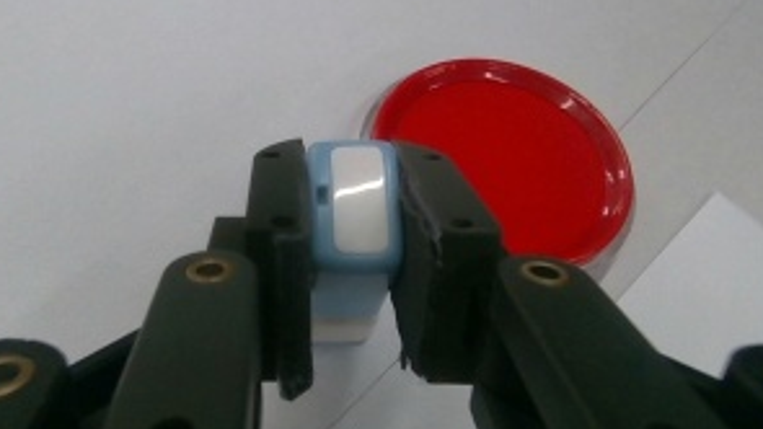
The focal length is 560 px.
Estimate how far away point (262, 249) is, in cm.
8.6
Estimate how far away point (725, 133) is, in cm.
18.9
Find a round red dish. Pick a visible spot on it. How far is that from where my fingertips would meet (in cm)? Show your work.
Where the fingertips would meet: at (333, 218), depth ≈ 10.8 cm
Round red dish: at (531, 143), depth ≈ 16.5 cm
Ahead = object depth − fingertip depth = 16.5 − 10.8 = 5.7 cm
Right of the fingertips ≈ 6.1 cm
Down from the fingertips ≈ -2.5 cm
Distance = √(ahead² + right² + down²) = √(5.7² + 6.1² + (-2.5)²) = 8.7 cm
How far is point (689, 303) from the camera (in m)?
0.157
